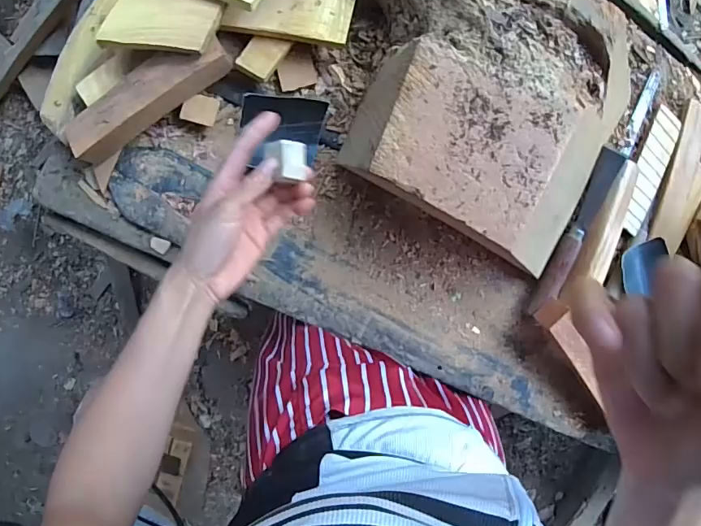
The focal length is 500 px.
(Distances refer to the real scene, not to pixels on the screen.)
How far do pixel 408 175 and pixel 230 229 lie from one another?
17.5 cm

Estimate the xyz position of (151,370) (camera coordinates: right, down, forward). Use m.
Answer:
(-0.148, 0.077, 0.344)

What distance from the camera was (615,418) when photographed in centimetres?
19.2

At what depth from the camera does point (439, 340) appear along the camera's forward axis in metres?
0.67

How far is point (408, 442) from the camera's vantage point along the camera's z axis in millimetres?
378

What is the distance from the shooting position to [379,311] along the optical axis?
653mm

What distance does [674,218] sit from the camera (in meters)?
0.64

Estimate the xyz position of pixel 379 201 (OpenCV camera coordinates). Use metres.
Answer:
(0.036, -0.077, 0.627)

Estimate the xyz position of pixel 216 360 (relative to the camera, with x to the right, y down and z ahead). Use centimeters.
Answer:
(-35.5, 25.0, 126.9)

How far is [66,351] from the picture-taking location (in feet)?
3.99

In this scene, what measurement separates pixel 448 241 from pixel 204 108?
1.143ft

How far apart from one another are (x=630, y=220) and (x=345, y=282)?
0.41 m

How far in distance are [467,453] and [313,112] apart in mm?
411

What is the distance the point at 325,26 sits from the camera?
0.52 meters

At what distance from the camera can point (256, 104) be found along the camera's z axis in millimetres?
546

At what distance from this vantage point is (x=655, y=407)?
0.526 ft
